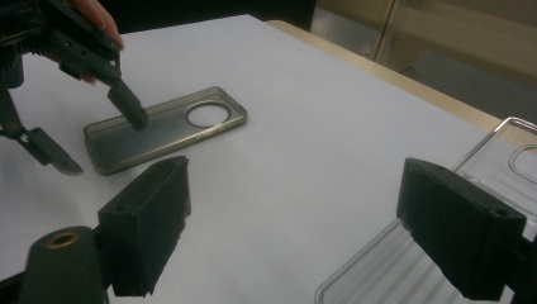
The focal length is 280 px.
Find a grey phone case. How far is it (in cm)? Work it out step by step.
Pixel: (166, 127)
Edges: (89, 153), (238, 103)
Apparent size = √((238 - 89)² + (153 - 103)²) = 157 px
Actual size ≈ 17.5 cm
Depth = focal length · actual size / apparent size = 280 · 17.5 / 157 = 31.2 cm
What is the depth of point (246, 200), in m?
0.245
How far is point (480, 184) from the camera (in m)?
0.281
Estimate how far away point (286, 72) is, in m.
0.438
